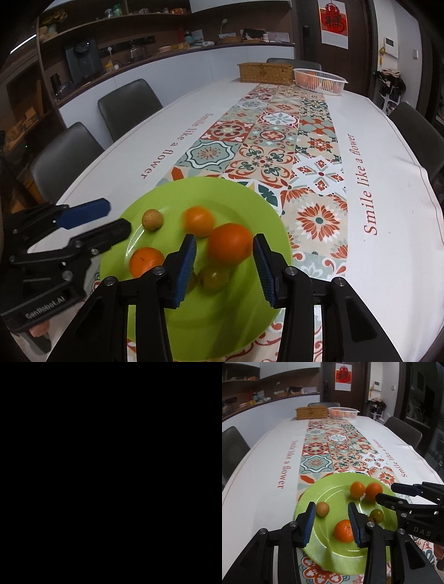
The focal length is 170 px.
- Quick one: depth of the motion-blurred orange at pixel (229, 247)? No need to be exact.
- 0.14 metres
- From this vantage point, how far off is the small tan fruit at pixel (152, 219)? No need to be exact.
- 0.19 metres
- Compute the depth of the green plate at pixel (222, 320) in camera coordinates. No need to be exact.
- 0.12 metres
- The point at (102, 78) is how far from the camera? No need to be exact.
- 0.63 metres
- How far back from the lens is the small green fruit at pixel (214, 277)? No need to be exact.
- 0.13 metres
- i need the depth for the point at (144, 164)
No need to be exact.
- 0.32 metres
- i need the depth for the point at (113, 196)
No need to be exact.
- 0.27 metres
